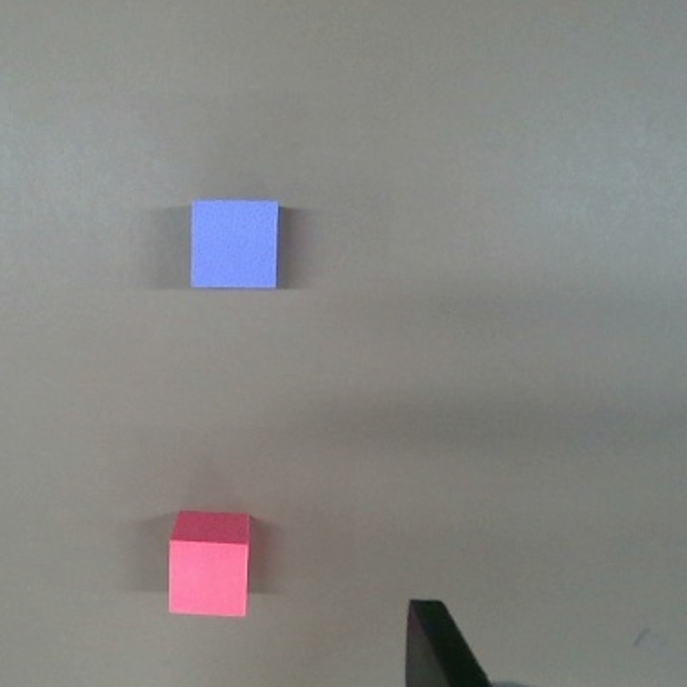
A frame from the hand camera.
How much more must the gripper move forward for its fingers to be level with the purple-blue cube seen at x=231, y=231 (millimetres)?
343 millimetres
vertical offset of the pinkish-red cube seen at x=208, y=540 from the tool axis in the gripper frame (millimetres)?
down 100 millimetres
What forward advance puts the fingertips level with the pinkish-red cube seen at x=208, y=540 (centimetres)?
37.7 centimetres
